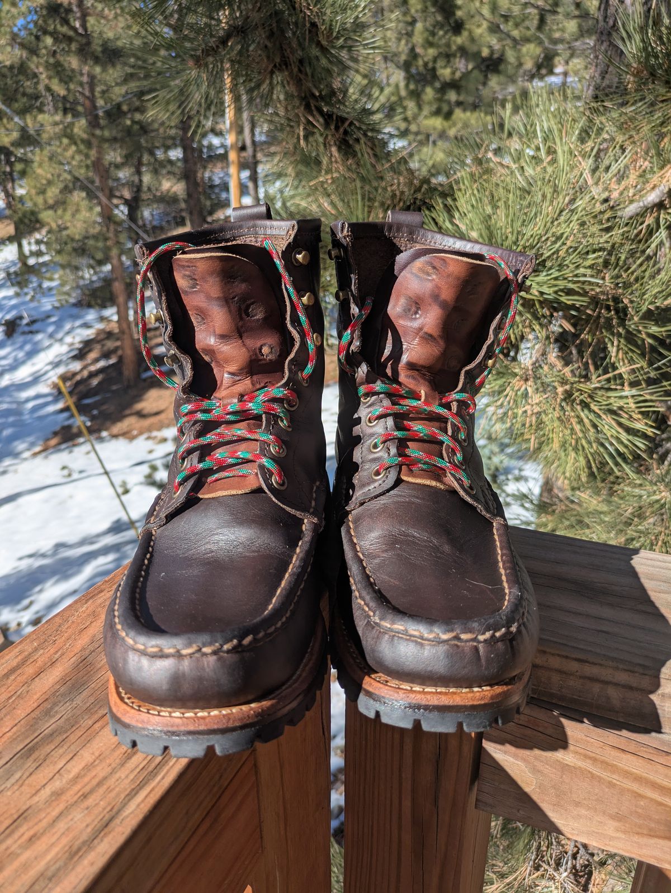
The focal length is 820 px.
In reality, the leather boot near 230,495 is 9.3 centimeters wide.
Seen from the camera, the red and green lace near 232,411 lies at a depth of 49.3 centimeters.
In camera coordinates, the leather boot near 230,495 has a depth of 46.5 centimeters.
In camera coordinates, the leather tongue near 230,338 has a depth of 49.9 centimeters.
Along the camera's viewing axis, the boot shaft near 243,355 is 50.3 centimeters out.
